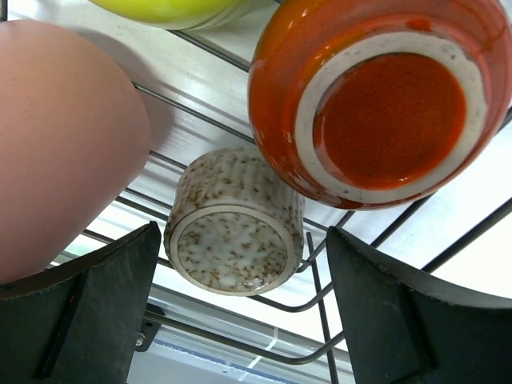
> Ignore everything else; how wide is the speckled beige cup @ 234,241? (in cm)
I'd put it at 6.1 cm.
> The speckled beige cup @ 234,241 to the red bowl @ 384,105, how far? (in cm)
roughly 8.2 cm
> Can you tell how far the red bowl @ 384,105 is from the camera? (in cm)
Roughly 8.4 cm from the viewpoint.
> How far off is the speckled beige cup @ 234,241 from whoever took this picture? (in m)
0.137 m from the camera.
